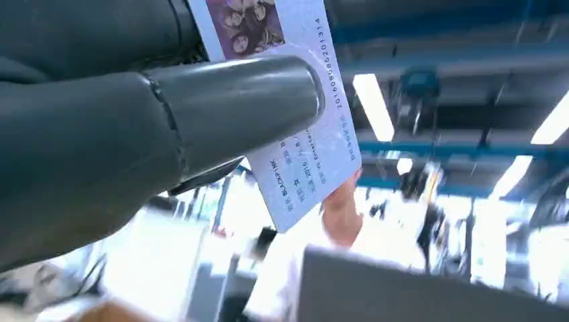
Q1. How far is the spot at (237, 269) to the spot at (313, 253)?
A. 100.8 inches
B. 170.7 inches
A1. A

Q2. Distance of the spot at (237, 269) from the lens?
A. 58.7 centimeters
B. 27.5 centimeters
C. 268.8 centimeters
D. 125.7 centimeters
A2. C

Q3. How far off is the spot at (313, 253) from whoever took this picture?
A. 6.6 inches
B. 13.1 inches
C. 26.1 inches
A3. B

